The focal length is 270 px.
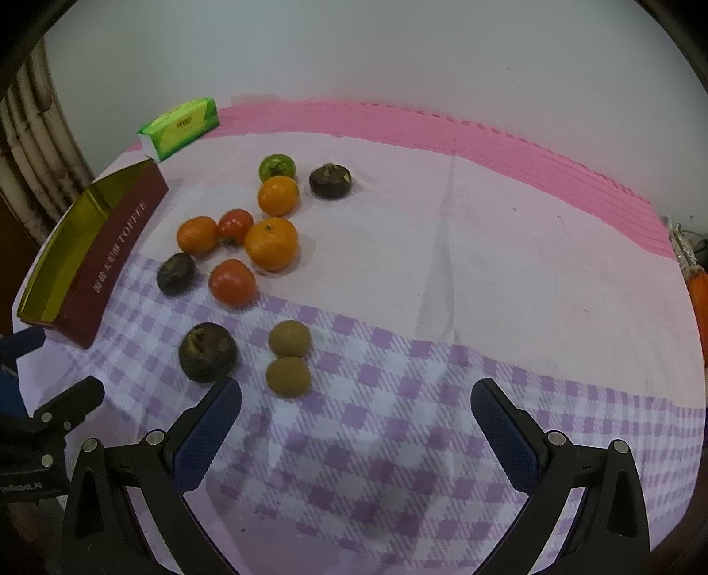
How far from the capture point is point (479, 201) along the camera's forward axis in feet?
0.802

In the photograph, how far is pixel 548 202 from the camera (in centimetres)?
25.6

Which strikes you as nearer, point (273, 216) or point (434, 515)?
point (434, 515)

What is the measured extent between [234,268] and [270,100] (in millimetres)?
456

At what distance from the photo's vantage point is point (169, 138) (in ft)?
1.027

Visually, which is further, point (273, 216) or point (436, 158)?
point (436, 158)

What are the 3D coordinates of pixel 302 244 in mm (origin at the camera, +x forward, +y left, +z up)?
(214, 42, 45)

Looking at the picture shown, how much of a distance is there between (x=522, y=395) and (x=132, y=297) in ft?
1.067

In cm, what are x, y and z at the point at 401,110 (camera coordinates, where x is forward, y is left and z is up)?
(36.6, -7.7, 31.3)

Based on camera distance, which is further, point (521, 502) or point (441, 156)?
point (441, 156)

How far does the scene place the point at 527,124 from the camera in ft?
1.036

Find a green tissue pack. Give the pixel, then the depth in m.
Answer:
[180,127], 0.317 m

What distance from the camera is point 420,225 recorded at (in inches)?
8.83

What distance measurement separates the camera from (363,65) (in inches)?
12.86

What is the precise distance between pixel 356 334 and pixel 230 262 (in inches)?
3.89

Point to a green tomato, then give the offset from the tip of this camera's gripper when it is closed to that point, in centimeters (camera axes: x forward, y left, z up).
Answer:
(277,166), offset (10.3, 7.5, 16.5)

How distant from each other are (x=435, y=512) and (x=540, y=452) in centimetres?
9.5

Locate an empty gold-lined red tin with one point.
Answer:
(89, 248)

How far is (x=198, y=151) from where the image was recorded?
12.98 inches

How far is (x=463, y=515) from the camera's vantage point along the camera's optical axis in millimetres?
110
